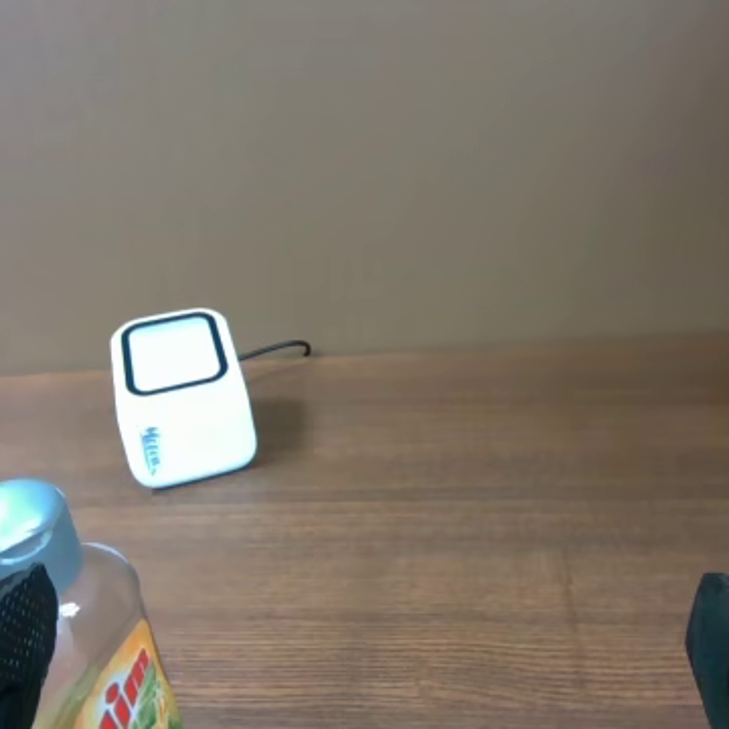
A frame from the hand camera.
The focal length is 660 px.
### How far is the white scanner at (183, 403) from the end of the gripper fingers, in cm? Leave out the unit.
37.8

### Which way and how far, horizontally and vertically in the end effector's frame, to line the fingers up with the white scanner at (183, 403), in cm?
left: 13.2, then down: 14.1

